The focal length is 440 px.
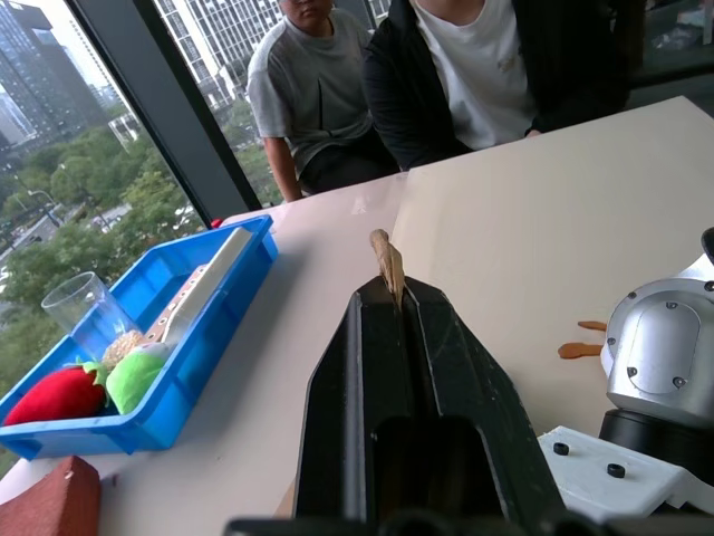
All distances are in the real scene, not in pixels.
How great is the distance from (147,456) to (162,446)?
0.023m

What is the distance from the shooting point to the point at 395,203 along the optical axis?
66.7 cm

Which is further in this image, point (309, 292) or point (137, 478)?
point (309, 292)

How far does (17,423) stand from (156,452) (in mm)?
156

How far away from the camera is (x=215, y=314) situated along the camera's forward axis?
0.487 meters

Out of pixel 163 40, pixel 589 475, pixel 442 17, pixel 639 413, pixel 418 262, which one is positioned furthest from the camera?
pixel 163 40

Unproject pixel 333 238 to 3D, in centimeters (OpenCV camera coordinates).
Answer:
(-3.0, -5.1, 62.8)

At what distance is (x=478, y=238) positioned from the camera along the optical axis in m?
0.483

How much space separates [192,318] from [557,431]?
394 millimetres

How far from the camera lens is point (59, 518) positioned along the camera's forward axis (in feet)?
1.110

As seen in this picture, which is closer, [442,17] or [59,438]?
[59,438]

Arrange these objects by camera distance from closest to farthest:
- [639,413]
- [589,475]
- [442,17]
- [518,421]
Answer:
[518,421] < [589,475] < [639,413] < [442,17]

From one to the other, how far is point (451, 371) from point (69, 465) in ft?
1.418

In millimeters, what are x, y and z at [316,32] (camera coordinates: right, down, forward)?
(-101, -644, 1168)

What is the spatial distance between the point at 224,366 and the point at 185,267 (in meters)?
0.284

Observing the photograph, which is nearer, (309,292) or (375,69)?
(309,292)

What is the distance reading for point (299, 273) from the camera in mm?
579

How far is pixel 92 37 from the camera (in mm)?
987

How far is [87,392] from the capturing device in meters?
0.462

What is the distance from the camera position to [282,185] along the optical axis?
133.5 cm

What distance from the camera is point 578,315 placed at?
13.31 inches

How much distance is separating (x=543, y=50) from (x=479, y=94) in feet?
0.438

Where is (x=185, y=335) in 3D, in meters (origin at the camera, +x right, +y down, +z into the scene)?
(-0.168, 0.060, 0.442)
